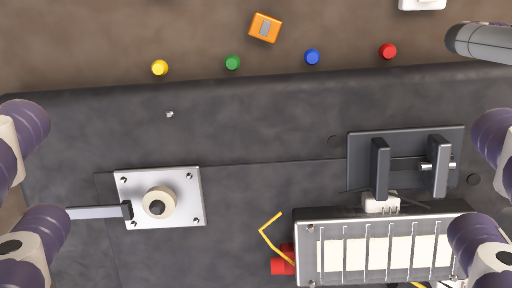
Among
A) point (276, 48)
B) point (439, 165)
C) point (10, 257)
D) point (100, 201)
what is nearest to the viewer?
point (10, 257)

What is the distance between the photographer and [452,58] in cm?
66.8

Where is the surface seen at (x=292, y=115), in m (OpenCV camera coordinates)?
(0.062, -0.049, 0.652)

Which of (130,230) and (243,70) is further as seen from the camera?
(130,230)

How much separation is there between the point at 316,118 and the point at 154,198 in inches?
12.53

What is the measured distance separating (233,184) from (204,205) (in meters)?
0.070

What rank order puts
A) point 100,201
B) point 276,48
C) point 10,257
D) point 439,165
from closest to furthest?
point 10,257 < point 439,165 < point 276,48 < point 100,201

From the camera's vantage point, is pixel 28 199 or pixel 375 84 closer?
pixel 375 84

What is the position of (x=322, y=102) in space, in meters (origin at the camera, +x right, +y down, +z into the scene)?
(0.112, -0.070, 0.643)

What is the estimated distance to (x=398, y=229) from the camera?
2.197 ft

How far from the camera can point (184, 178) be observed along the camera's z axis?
68.8 centimetres

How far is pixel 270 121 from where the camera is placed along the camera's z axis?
0.657 m

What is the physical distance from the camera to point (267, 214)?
718 millimetres

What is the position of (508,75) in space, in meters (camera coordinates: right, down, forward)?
(0.410, -0.111, 0.620)

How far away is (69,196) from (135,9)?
36.7 centimetres

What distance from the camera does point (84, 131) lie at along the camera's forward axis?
67.1cm

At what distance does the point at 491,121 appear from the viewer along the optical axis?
0.576 ft

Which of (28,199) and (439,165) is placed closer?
(439,165)

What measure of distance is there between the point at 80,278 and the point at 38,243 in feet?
2.344

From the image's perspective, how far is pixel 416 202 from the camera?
0.662 metres

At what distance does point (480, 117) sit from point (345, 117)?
47.0 cm

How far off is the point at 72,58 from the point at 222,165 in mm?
329

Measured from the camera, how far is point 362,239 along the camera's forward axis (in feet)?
2.216
